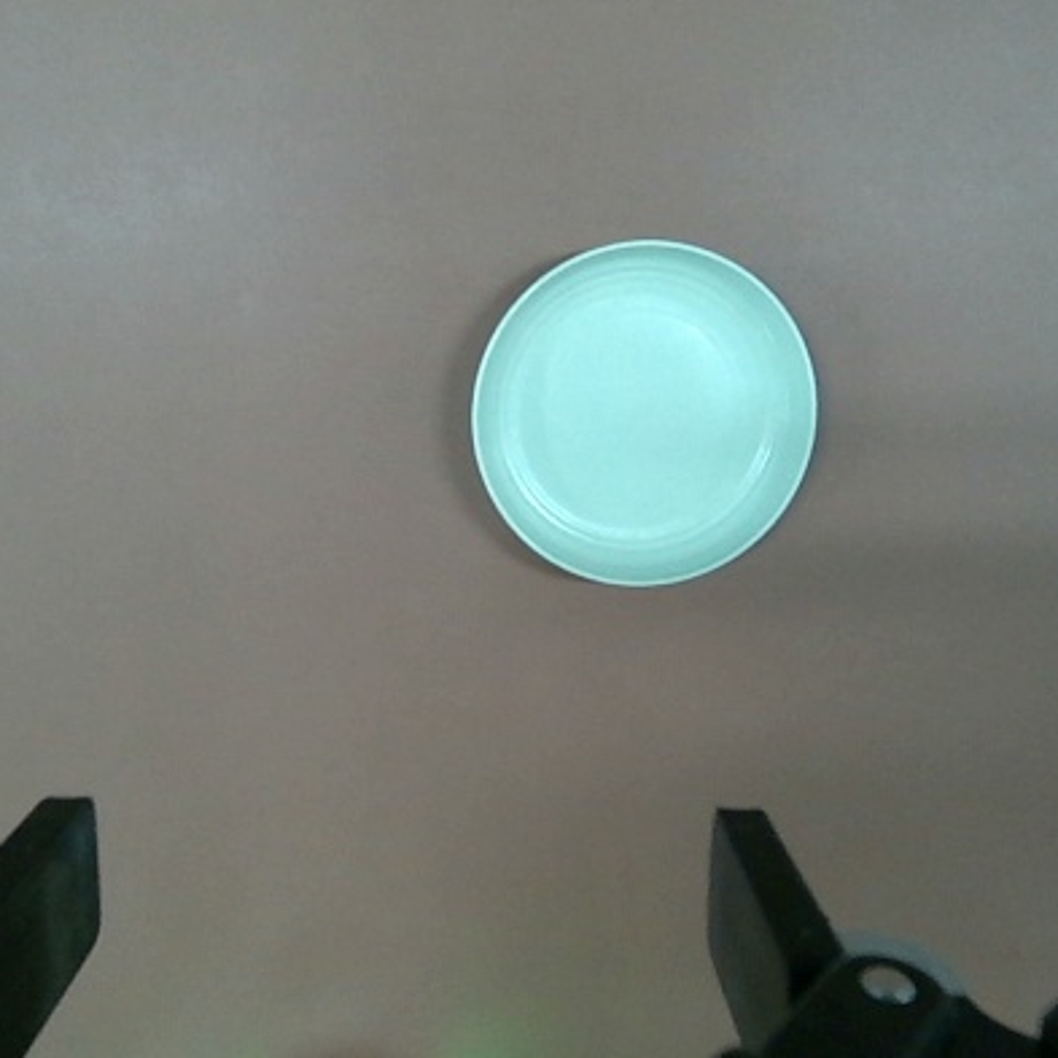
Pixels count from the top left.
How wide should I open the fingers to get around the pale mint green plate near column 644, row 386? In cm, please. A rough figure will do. 20 cm or so.
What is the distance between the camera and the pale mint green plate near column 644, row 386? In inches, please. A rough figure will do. Maybe 24 in.
